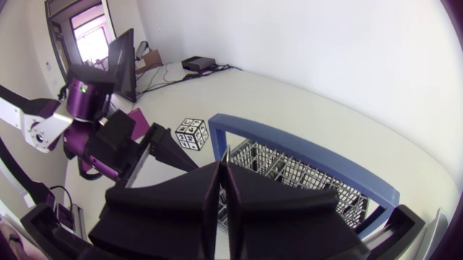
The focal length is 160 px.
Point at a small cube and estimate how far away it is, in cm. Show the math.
Pixel: (192, 133)
Endpoints: (190, 149), (193, 118)
Span in the image = sqrt((193 - 190)**2 + (149 - 118)**2) = 31 px
Real span ~ 8.2 cm
Distance = focal length * real span / span in the image = 160 * 8.2 / 31 = 42.3 cm
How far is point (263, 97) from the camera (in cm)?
59.6
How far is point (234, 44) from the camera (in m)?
0.798
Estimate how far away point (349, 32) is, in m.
0.343
